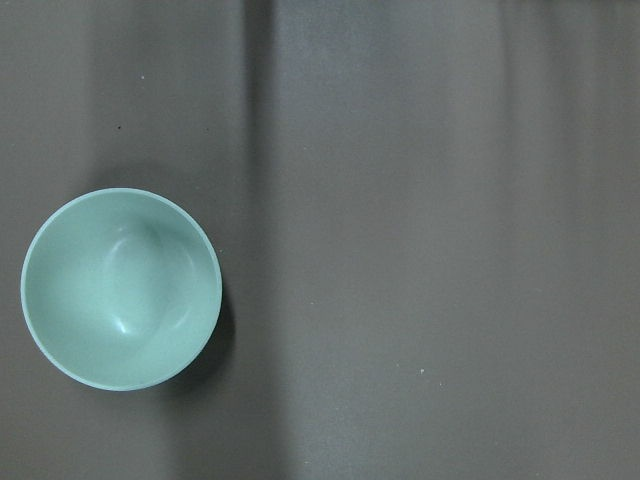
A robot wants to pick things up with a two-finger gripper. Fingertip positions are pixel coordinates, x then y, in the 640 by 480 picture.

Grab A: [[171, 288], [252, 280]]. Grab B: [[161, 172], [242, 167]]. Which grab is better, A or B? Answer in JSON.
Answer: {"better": "A", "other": "misses"}

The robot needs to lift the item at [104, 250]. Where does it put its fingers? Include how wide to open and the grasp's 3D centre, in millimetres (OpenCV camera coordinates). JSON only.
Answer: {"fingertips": [[111, 180], [127, 242]], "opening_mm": 47, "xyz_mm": [-148, -20, 339]}

